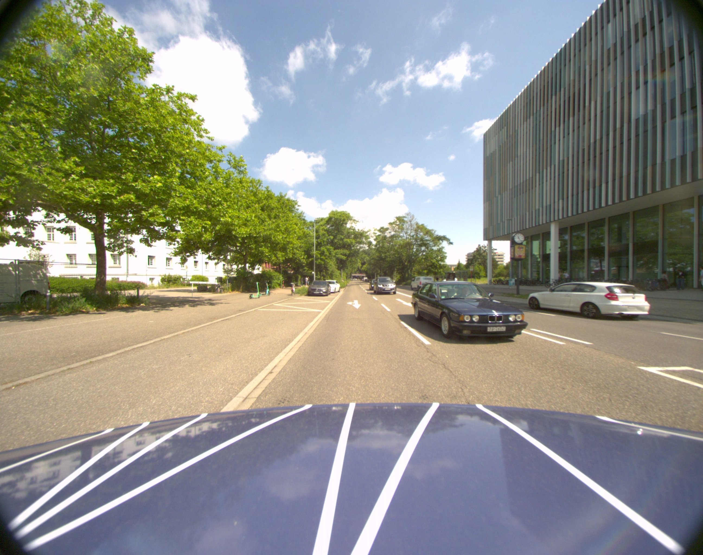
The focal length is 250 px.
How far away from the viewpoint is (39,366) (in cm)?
446

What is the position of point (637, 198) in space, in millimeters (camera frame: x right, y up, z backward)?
(24337, 7001, -21118)

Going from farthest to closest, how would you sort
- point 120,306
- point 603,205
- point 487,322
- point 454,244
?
point 454,244 → point 603,205 → point 120,306 → point 487,322

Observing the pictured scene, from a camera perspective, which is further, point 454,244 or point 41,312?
point 454,244

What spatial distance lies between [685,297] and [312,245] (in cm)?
3147

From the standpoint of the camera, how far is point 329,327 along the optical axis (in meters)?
8.59

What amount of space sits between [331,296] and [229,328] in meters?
14.9

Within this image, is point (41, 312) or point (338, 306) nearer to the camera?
point (41, 312)

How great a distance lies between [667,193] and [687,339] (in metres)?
22.4

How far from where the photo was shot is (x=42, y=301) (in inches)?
378

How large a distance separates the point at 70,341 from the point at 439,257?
58.0 metres

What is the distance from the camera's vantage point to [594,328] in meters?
8.01

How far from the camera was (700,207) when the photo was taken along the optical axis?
68.0 ft

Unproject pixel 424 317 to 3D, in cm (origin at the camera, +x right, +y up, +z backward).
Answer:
(223, -115, -772)

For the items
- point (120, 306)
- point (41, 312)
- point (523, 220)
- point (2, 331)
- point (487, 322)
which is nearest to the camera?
point (487, 322)

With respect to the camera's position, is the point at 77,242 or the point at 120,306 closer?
the point at 120,306

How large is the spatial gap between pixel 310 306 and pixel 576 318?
12.7 meters

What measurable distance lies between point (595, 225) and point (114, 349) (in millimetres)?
46241

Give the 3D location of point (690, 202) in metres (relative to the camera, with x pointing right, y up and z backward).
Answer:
(30.46, 7.04, -22.25)

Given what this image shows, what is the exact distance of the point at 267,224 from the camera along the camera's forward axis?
21.9m

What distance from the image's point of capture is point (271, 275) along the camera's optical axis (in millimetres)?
30193

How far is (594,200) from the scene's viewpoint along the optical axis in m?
24.9

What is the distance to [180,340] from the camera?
6662 millimetres
